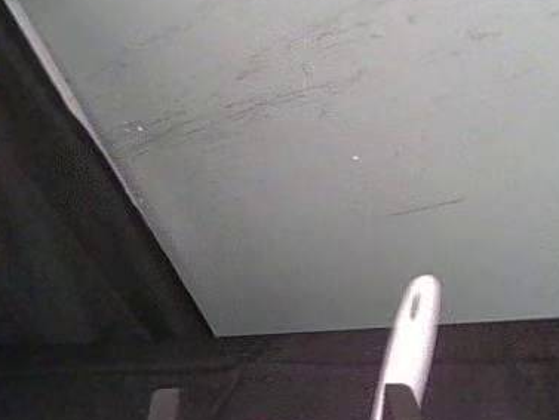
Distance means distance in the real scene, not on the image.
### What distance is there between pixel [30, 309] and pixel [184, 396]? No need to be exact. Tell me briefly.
The distance from pixel [30, 309] to pixel [184, 396] is 55 cm.

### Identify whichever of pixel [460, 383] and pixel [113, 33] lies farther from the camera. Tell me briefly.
For pixel [460, 383] versus pixel [113, 33], the deeper object is pixel [113, 33].

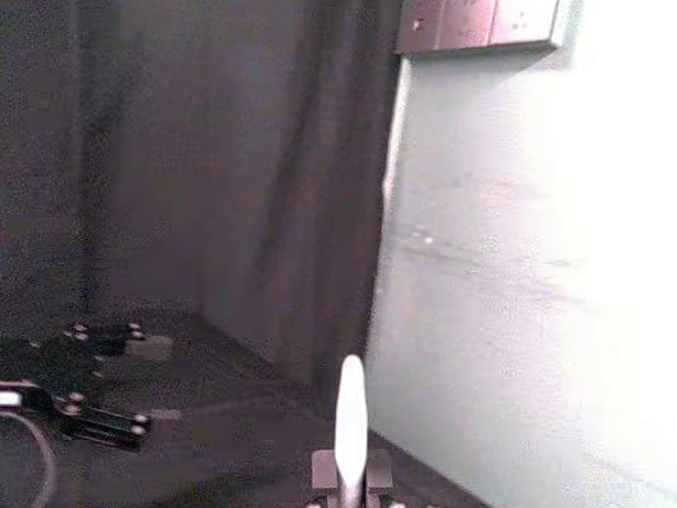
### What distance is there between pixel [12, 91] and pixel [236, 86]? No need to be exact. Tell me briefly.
The distance from pixel [12, 91] to pixel [236, 86] is 32 cm.

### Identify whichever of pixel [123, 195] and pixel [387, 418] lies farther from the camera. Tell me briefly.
For pixel [123, 195] versus pixel [387, 418], the deeper object is pixel [387, 418].

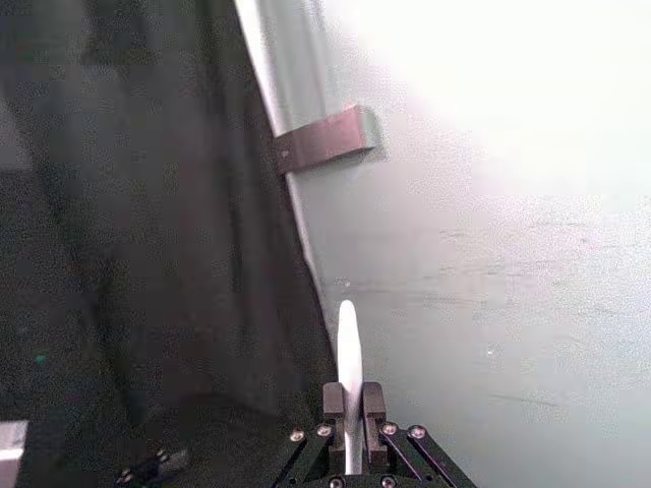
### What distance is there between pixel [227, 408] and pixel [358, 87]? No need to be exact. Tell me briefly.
The distance from pixel [227, 408] to pixel [358, 87] is 74 cm.

